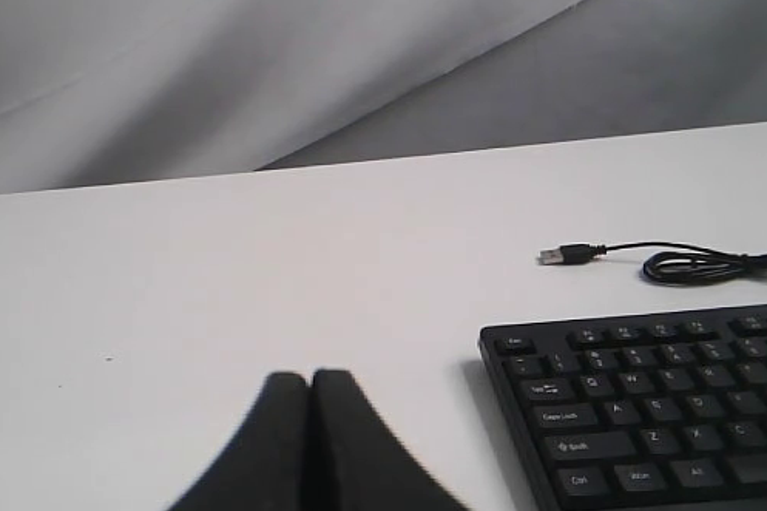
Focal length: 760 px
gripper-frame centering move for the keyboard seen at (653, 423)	0.162 m right / 0.128 m down
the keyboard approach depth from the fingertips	0.207 m
